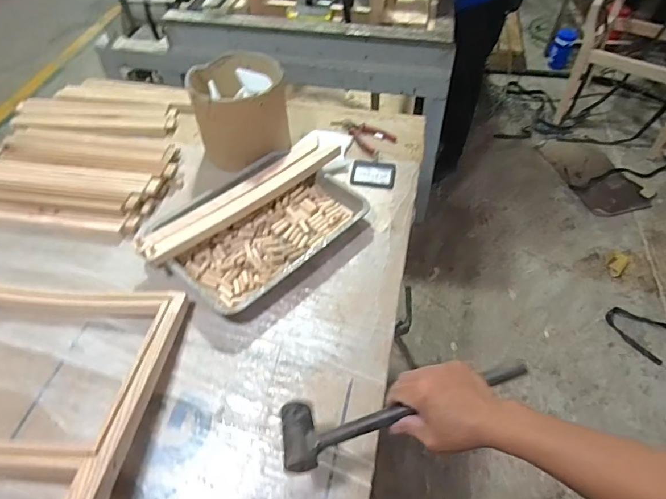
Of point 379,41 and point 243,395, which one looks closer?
point 243,395

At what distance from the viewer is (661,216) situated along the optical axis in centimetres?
199.0

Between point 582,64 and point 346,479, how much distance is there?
226.7 cm

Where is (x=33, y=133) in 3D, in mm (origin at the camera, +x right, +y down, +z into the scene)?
(-727, -283, 1125)

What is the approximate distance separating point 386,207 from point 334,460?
20.40 inches

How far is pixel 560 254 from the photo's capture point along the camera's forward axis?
186.6 cm

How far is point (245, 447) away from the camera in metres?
0.696

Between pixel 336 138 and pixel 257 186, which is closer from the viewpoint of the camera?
pixel 257 186

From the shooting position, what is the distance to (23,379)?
768 mm

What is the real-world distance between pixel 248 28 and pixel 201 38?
0.172 m

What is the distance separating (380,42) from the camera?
56.22 inches

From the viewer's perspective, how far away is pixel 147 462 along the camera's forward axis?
686 mm

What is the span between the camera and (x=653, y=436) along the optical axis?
4.690 ft

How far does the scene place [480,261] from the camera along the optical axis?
1883 mm

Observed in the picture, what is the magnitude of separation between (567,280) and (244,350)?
148.1 cm

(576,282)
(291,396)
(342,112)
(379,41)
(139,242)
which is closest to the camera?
(291,396)

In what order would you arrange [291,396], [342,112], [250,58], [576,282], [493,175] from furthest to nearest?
[493,175] → [576,282] → [342,112] → [250,58] → [291,396]

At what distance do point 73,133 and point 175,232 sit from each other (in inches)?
18.99

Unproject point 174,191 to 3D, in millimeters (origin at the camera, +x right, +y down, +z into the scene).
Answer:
(-361, -133, 1049)

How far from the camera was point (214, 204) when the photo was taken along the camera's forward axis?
93.6 cm

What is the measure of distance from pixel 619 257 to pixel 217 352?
173.5 centimetres

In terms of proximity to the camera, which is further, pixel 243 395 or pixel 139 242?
pixel 139 242

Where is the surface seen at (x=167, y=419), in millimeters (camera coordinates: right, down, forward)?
(-259, 266, 724)
